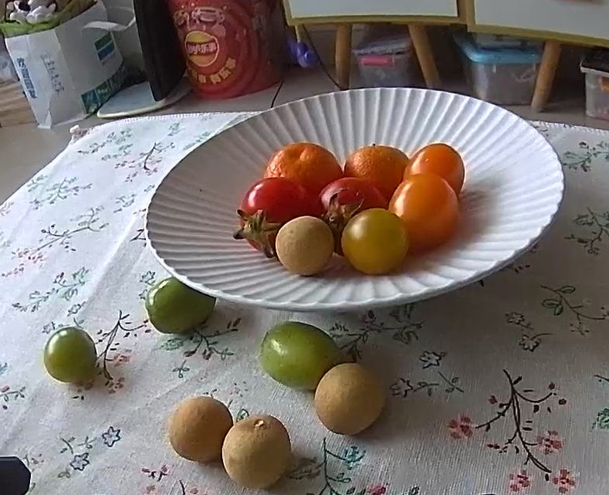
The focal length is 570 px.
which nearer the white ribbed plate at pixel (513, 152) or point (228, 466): point (228, 466)
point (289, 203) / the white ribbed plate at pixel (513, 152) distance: 12.3 centimetres
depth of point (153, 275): 31.6 centimetres
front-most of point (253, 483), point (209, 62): point (253, 483)
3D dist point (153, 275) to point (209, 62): 117.3 centimetres
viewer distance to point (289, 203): 26.3 centimetres
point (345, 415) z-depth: 19.9 centimetres
